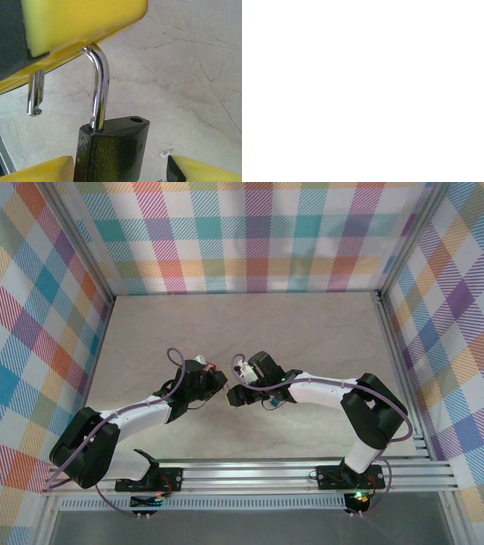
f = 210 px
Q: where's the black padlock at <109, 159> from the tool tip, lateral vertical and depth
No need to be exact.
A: 0 centimetres left, 1 centimetre up and 1 centimetre back to reach the black padlock at <109, 159>.
